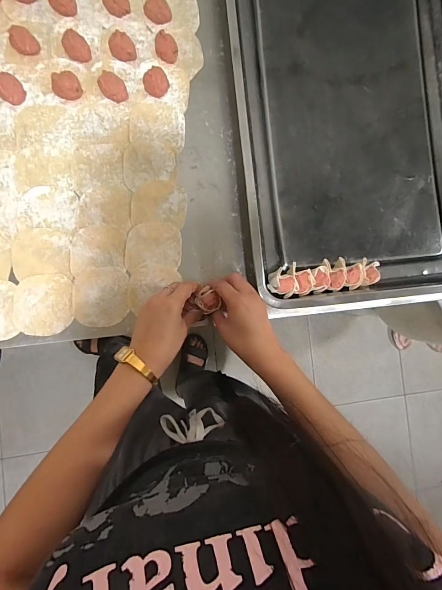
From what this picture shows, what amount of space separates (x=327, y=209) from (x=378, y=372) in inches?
42.71

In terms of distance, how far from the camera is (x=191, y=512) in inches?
7.76

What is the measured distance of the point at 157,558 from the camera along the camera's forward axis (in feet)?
0.564

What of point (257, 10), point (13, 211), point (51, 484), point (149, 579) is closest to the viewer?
point (149, 579)

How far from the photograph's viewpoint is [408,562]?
0.595 feet

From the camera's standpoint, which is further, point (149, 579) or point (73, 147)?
point (73, 147)

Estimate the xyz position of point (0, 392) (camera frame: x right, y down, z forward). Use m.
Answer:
(-0.760, 0.333, 1.100)

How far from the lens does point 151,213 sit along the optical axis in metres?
0.458

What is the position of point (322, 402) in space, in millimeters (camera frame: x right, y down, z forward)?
(113, 120, 377)

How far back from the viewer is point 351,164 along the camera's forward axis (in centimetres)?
52.5

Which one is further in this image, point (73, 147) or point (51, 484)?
point (73, 147)

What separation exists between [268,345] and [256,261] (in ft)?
0.381

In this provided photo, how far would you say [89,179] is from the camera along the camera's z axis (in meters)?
0.442

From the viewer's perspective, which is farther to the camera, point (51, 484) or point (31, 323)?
point (31, 323)

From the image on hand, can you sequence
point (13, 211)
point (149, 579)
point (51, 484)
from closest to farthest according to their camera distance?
point (149, 579) → point (51, 484) → point (13, 211)

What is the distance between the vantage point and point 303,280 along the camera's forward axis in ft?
1.513

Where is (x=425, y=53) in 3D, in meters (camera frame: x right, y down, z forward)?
(0.346, -0.411, 0.557)

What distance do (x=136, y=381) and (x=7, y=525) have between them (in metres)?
0.160

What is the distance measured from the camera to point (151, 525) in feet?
0.620

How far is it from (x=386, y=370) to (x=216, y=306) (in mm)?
1197

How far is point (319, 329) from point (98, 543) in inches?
49.13

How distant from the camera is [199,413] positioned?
0.440m

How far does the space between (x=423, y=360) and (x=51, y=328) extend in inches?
57.70
